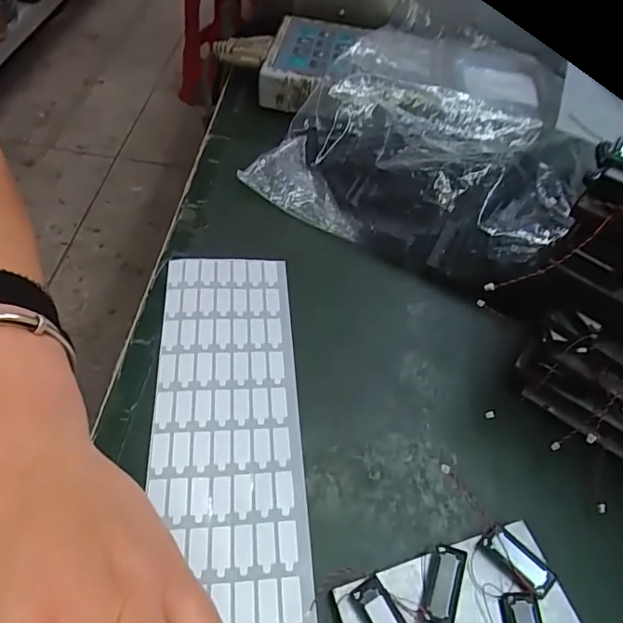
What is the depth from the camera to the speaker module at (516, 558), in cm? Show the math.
Edges: (485, 534), (549, 590)
True size across the view: about 3.1 cm
Size in the image = sqrt((549 - 485)^2 + (590 - 534)^2) = 85 px
Focal length: about 520 px
Distance = focal length * true size / size in the image = 520 * 3.1 / 85 = 19.0 cm
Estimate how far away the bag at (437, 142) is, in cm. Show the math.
Edges: (297, 108), (573, 225)
True size across the view: about 19.3 cm
Size in the image = sqrt((573 - 297)^2 + (225 - 108)^2) = 300 px
Distance = focal length * true size / size in the image = 520 * 19.3 / 300 = 33.5 cm
